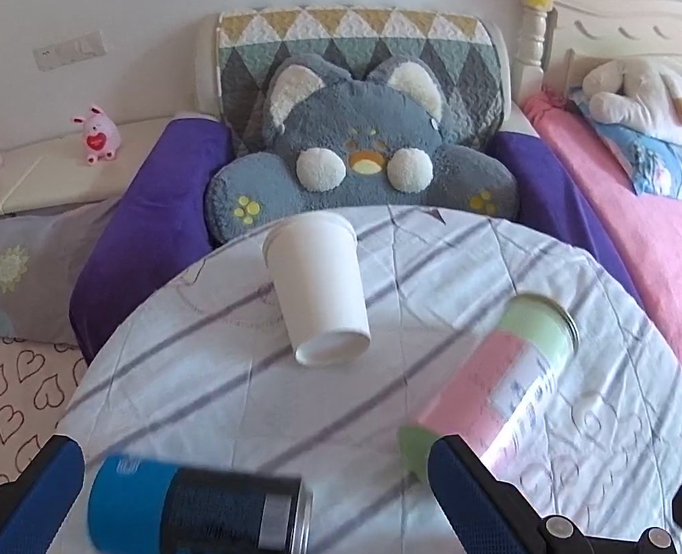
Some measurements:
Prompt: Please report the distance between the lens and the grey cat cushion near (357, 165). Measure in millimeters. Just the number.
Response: 803

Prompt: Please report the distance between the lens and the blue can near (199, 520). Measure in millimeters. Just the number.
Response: 159

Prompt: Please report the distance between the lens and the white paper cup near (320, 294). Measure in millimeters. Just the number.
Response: 267

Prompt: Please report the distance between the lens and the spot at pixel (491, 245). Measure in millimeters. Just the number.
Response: 382

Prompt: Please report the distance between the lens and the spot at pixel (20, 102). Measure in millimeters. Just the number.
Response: 999

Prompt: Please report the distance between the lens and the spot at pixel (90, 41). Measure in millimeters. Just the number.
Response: 909

